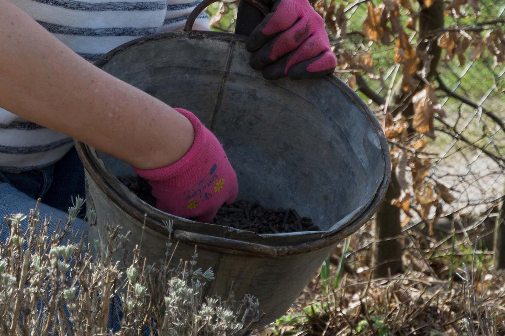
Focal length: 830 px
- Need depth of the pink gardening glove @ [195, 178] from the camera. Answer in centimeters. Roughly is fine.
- 94cm.
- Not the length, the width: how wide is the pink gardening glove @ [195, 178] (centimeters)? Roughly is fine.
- 10cm.
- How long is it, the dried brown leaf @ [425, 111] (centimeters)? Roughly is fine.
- 8cm.
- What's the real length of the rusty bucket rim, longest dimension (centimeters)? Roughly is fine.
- 32cm.
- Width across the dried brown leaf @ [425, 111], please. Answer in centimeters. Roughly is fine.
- 5cm.
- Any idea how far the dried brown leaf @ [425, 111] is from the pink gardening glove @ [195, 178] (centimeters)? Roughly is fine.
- 51cm.
